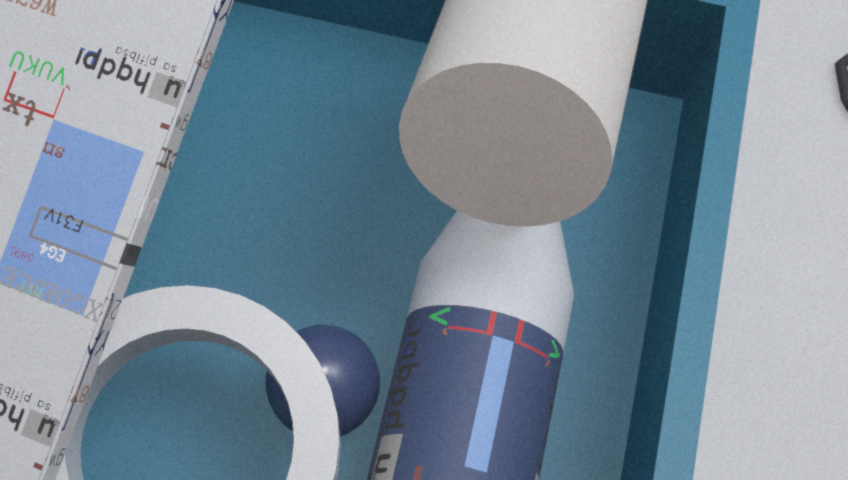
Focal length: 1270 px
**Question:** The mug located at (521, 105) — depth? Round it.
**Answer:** about 0.38 meters

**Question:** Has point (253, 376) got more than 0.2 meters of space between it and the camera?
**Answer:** yes

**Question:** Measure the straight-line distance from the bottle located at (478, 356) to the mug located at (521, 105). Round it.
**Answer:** about 0.10 meters

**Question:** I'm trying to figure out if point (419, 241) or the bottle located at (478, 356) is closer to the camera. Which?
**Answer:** the bottle located at (478, 356)

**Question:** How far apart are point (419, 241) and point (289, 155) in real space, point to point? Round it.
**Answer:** about 0.07 meters

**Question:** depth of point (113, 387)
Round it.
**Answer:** about 0.49 meters

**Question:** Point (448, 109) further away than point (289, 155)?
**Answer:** no

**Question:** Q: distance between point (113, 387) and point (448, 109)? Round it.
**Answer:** about 0.19 meters

